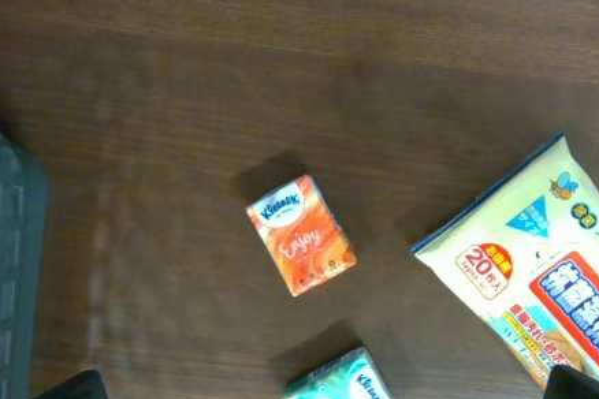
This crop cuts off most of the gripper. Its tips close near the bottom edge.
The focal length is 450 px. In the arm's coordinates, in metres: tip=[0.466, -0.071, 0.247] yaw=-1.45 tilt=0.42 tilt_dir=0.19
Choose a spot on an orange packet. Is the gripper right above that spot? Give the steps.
Orange packet: pixel (305, 239)
Where the gripper would land: (337, 271)
Gap right in the image ≈ -0.023 m
Gap up in the image ≈ 0.023 m
Image right, in the arm's axes = (cos(yaw), sin(yaw)) = (cos(-1.45), sin(-1.45)) = (0.121, -0.993)
Image up, in the arm's axes = (-sin(yaw), cos(yaw)) = (0.993, 0.121)
Move = gap right * image right + gap up * image up = -0.023 * (0.121, -0.993) + 0.023 * (0.993, 0.121) = (0.020, 0.026) m
Goal = tip + move = (0.466, -0.071) + (0.020, 0.026) = (0.486, -0.045) m
Distance to move = sqrt(0.020^2 + 0.026^2) = 0.033 m
Lined up (within 0.02 m)? 0.033 >= 0.02, so no
